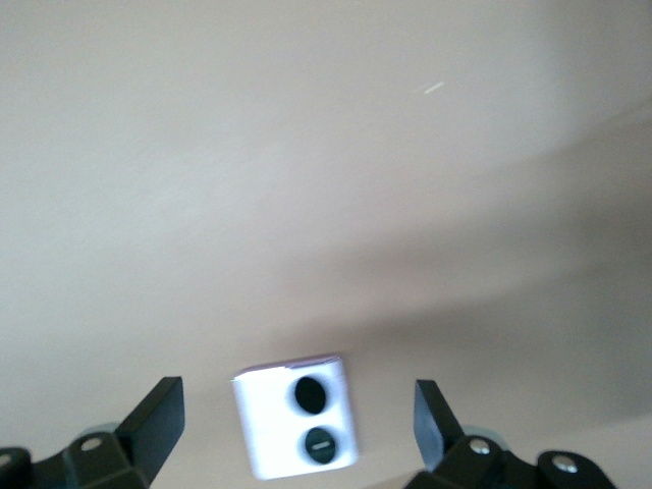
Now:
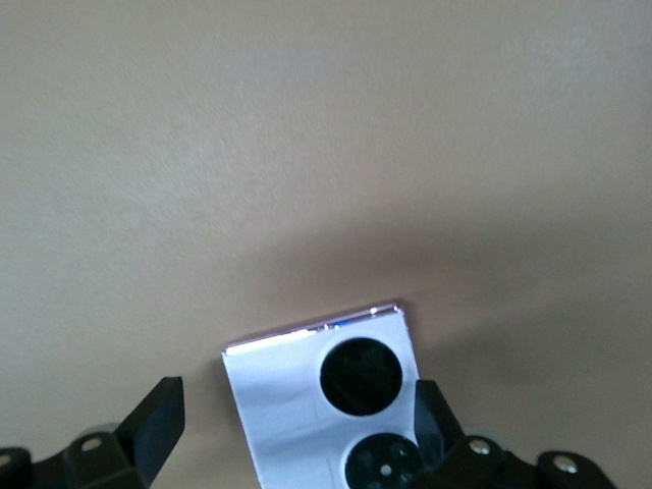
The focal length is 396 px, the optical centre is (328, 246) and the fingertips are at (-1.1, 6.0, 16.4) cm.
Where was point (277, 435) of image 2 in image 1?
[264, 429]
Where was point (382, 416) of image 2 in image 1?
[318, 416]
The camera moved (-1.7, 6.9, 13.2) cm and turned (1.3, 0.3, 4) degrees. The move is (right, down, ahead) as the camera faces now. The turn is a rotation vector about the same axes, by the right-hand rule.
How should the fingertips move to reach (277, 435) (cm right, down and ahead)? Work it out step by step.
In image 1: (264, 429)
Lens distortion: small
Without the rotation = (264, 429) rotated by (-1.3, -0.3, -4) degrees = (275, 444)
Shift in y = 444 - 435 = 9 px, too small to triangulate
Depth ≈ 16.0 cm
Right of the camera = (x - centre x) * depth / focal length = (277 - 328) * 16.0 / 396 = -2.1 cm
Down from the camera = (y - centre y) * depth / focal length = (435 - 246) * 16.0 / 396 = 7.6 cm
Offset = (right, down, depth) - fingertips = (-2.1, 7.6, 16.0) - (-1.1, 6.0, 16.4) = (-1.0, 1.6, -0.4) cm
If I closed now, would that point be between the fingertips? maybe
